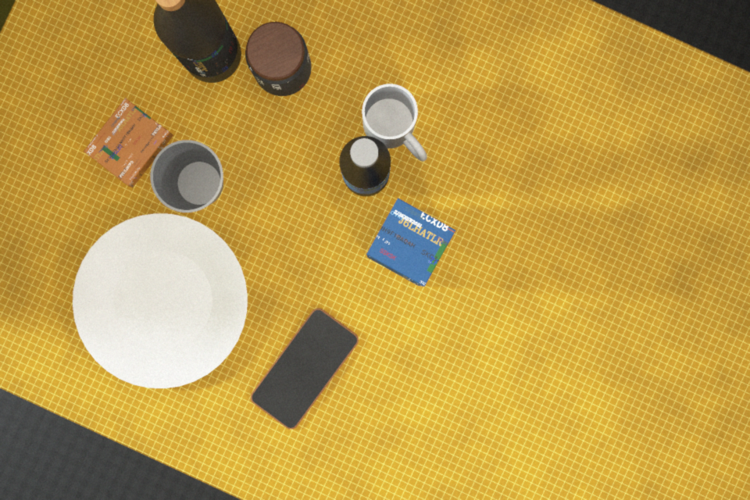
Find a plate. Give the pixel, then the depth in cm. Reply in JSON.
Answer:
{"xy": [159, 301], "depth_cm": 140.6}

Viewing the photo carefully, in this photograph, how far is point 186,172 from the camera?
1.41 metres

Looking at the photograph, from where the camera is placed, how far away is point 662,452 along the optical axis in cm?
140.5

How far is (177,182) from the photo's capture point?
1.41m

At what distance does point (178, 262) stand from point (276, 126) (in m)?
0.21

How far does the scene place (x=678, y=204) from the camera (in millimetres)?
1413

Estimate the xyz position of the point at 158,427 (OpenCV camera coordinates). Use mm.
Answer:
(-276, 227, 1405)

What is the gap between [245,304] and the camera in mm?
1388

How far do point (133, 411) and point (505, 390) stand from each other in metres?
0.48

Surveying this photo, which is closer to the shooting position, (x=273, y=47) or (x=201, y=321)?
(x=273, y=47)

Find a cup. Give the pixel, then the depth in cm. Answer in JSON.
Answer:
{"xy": [187, 176], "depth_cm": 141.0}

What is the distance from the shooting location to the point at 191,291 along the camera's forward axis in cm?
140.6

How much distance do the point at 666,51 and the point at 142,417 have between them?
2.691ft

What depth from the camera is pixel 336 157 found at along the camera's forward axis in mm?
1415

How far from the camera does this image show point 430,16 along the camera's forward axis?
1420 millimetres

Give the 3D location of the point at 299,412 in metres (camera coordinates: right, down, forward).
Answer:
(-0.096, 0.206, 1.398)

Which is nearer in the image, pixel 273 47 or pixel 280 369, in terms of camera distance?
pixel 273 47

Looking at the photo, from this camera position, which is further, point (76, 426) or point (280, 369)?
point (76, 426)

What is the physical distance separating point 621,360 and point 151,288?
23.90 inches
